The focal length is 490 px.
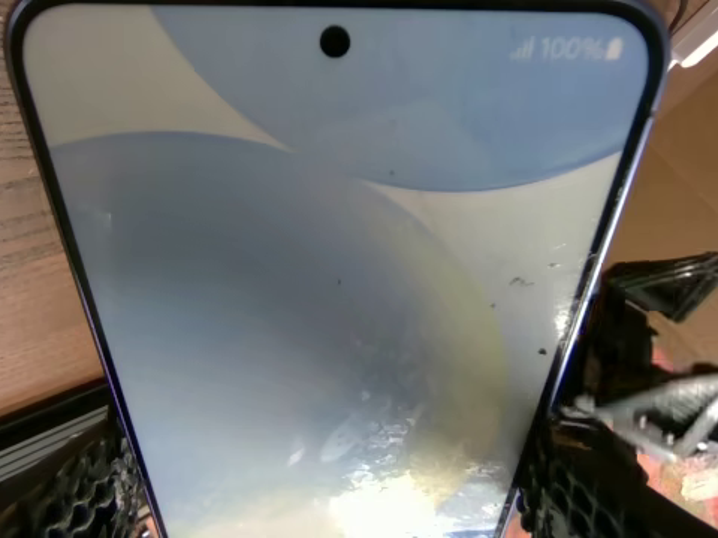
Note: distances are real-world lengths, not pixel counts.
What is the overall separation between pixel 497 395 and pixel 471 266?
26mm

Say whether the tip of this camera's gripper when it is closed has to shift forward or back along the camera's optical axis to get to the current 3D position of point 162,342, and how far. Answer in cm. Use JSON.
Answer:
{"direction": "back", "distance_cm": 2.0}

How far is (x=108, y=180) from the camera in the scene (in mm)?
61

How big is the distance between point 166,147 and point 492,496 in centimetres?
8.7

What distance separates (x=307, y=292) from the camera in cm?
7.1

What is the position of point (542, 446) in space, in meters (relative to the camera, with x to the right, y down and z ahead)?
(0.032, 0.031, 0.087)

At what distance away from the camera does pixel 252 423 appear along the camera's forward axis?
0.276 ft

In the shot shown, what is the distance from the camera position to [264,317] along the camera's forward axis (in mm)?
73

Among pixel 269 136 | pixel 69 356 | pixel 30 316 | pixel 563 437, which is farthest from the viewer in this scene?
pixel 69 356

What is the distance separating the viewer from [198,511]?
0.096 m

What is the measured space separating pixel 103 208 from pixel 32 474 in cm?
3.9

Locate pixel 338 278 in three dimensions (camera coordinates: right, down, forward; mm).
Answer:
(-3, 1, 70)

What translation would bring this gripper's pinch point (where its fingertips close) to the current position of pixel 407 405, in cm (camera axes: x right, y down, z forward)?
(1.3, -1.1, -1.2)

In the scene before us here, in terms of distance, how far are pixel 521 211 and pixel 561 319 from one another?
0.020 metres

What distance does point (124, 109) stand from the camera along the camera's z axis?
57mm

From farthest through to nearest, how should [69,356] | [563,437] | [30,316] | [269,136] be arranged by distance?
[69,356], [30,316], [563,437], [269,136]

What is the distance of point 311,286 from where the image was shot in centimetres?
7.1

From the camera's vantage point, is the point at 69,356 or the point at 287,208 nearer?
the point at 287,208

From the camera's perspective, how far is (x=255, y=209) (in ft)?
0.211

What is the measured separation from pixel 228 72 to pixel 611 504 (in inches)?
2.91

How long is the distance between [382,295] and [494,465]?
4.5cm

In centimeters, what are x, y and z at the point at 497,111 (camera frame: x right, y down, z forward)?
(1.7, -1.9, 5.9)

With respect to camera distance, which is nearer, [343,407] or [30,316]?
[343,407]

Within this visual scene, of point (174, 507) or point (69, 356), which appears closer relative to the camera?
point (174, 507)

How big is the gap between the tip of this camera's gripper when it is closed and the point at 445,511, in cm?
2.7

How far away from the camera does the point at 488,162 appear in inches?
2.46

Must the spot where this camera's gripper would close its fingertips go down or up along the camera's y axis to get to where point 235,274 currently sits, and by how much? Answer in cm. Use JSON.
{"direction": "up", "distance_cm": 3.3}
